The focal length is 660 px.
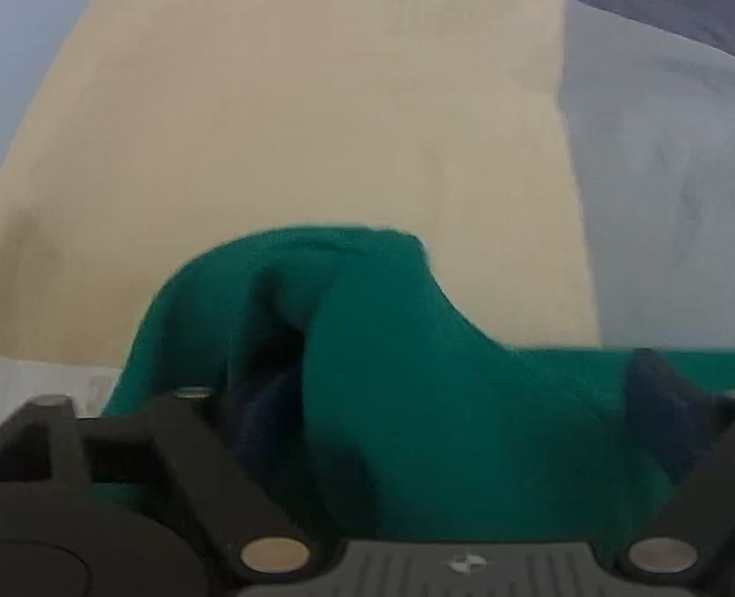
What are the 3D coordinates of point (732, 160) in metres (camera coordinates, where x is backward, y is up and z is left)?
(-0.299, 0.068, -0.187)

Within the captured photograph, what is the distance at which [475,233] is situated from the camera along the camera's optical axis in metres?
0.236

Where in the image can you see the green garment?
(438,377)

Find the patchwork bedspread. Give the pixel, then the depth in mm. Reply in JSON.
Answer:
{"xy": [315, 79], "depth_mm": 240}

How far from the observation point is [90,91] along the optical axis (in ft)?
0.693

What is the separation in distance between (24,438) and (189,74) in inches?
6.61

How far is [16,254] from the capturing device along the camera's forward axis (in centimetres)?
18.3

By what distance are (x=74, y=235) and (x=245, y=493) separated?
0.142 m

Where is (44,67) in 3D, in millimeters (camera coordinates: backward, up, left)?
(-210, 78, 121)

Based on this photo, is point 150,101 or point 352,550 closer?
point 352,550

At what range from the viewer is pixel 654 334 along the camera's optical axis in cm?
24.4

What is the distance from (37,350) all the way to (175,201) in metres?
0.066

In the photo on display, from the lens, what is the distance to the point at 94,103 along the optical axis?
0.210 metres

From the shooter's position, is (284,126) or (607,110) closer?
(284,126)

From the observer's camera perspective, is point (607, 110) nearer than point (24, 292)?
No

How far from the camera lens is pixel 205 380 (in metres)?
0.127

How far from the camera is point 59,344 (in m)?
0.178

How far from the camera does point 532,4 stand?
29.3cm
